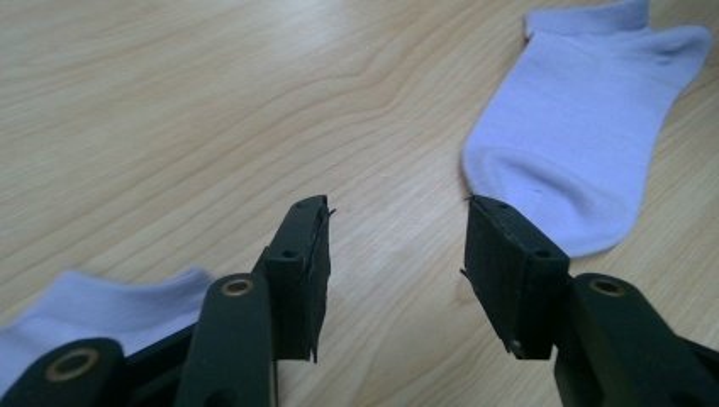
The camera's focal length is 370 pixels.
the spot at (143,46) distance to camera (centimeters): 20.0
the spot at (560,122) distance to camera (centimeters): 18.7
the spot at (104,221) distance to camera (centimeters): 15.6
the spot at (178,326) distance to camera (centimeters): 13.4
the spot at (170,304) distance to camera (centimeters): 13.4
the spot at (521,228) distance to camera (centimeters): 8.2
